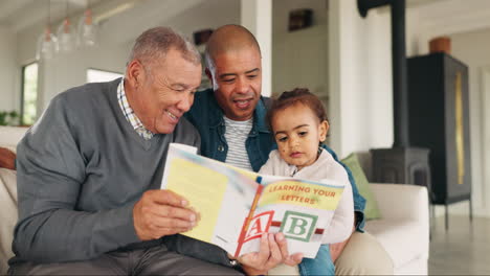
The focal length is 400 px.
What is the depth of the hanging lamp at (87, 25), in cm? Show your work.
Endpoints: (87, 8), (86, 46)
True size ~ 33.3 cm
Size in the image = sqrt((87 - 86)**2 + (46 - 8)**2) = 38 px
Depth = focal length * true size / size in the image = 400 * 33.3 / 38 = 350.5 cm
